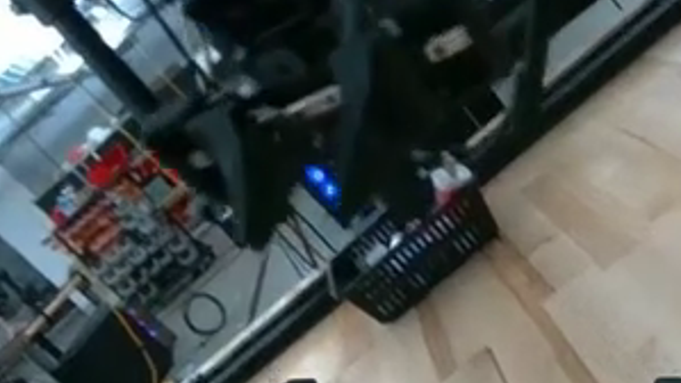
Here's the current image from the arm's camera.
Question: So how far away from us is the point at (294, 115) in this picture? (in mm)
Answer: Somewhere near 381 millimeters.

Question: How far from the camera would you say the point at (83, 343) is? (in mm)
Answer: That's 4099 millimeters.

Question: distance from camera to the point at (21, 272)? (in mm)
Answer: The point at (21, 272) sits about 4088 millimeters away.

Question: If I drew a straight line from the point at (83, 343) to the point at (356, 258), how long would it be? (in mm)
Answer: Somewhere around 3771 millimeters.

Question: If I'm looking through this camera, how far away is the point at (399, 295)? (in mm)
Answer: It's roughly 608 millimeters from the lens.

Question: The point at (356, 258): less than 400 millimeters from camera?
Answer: nope

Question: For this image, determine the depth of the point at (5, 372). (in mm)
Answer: Approximately 4086 millimeters.

